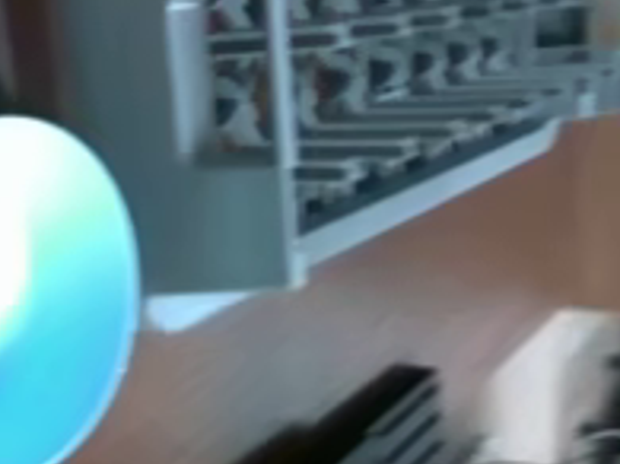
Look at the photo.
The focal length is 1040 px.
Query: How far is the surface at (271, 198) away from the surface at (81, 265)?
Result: 7.4 cm.
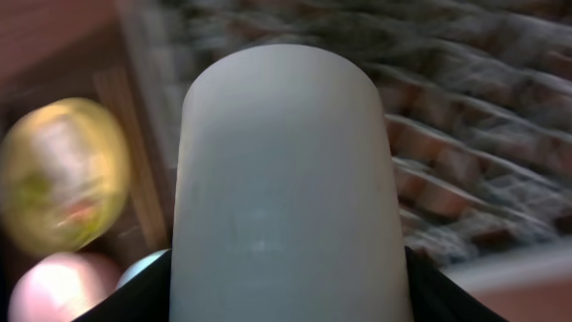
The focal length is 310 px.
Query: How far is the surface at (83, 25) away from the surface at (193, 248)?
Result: 43.0 cm.
